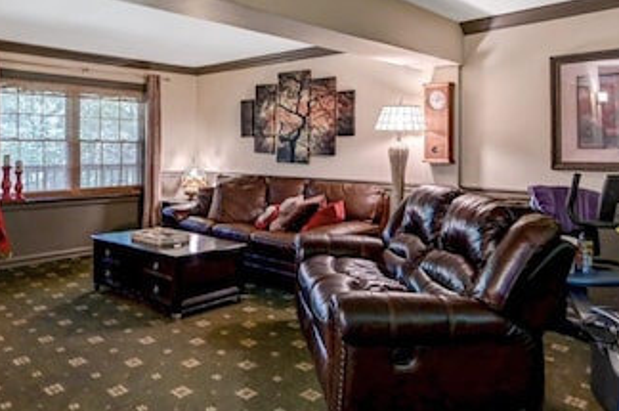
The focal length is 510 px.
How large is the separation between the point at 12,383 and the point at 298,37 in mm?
2787

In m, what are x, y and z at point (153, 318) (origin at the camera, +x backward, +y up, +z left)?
(-3.86, -0.84, 1.20)

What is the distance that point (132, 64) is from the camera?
612 cm

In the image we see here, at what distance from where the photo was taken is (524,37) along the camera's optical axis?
441 cm

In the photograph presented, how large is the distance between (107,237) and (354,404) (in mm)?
2826

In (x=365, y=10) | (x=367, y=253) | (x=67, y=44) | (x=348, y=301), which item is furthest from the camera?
(x=67, y=44)

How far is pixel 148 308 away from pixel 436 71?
3333mm

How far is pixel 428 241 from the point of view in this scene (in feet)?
12.0

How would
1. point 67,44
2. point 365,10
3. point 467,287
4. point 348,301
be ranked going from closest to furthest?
point 348,301 < point 467,287 < point 365,10 < point 67,44

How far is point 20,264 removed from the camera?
204 inches

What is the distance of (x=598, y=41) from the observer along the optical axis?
4098 mm

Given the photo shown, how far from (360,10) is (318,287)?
1.92 metres

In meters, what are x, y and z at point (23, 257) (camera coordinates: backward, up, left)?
(-5.26, -0.56, 3.13)

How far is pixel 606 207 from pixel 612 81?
1.49m

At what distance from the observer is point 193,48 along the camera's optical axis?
5528 millimetres

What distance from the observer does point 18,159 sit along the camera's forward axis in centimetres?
528

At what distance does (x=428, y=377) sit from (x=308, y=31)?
215 centimetres

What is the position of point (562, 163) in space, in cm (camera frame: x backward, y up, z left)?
(-433, 37, -193)

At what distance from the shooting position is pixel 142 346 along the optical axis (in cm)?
333

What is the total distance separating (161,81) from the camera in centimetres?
646

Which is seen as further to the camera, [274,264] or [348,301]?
[274,264]

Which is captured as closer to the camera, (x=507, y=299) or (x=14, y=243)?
(x=507, y=299)

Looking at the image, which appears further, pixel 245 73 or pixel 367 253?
pixel 245 73
